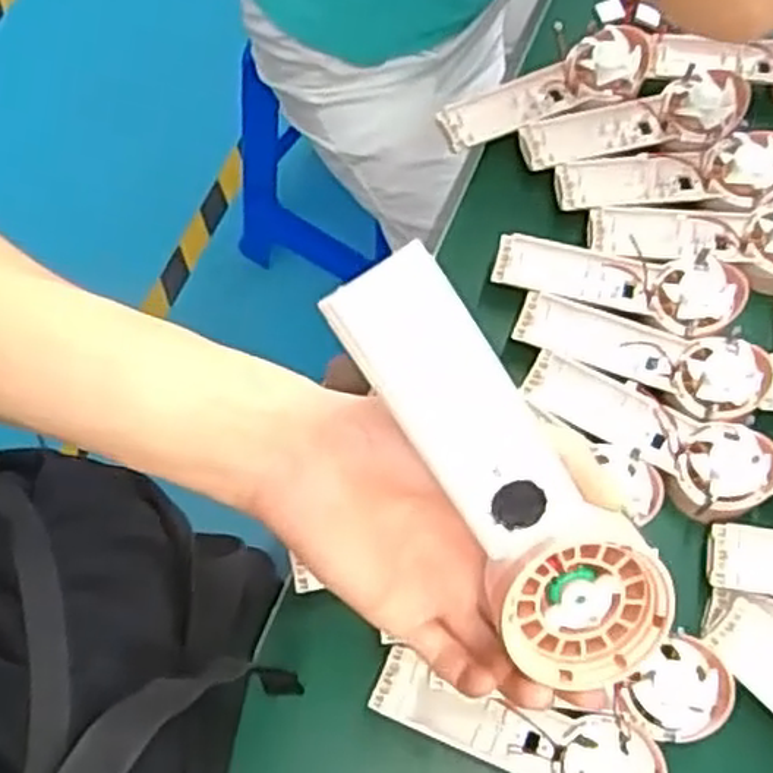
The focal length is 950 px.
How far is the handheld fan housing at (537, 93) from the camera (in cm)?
75.6
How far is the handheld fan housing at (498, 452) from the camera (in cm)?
33.4
